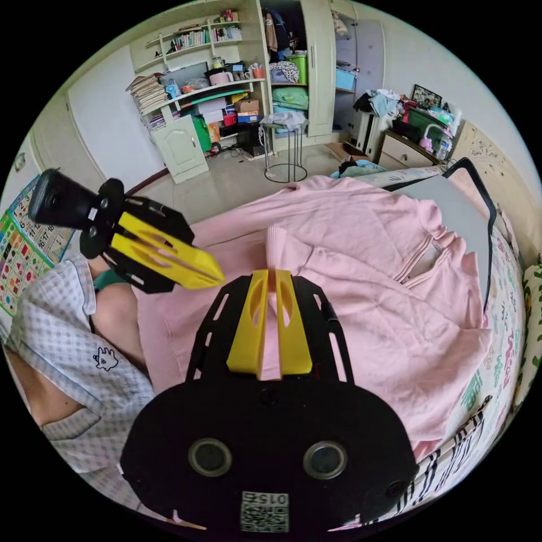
(1) Checking: how far is the surface at [353, 271] from my camera right now? In cm, please. A rough figure will do.
Solution: 27 cm
(2) Could you tell me how far apart the surface at [209, 161] and the surface at [282, 178] really are? In cm, please. A rough figure will do.
Solution: 117 cm
(3) So how far away from us is the surface at [340, 154] in this picture? In cm, please. A rough figure will do.
Solution: 145 cm
(4) Roughly how far is the surface at [353, 271] from the surface at [224, 175] in the actual scene? In cm, please. A rough figure will do.
Solution: 187 cm
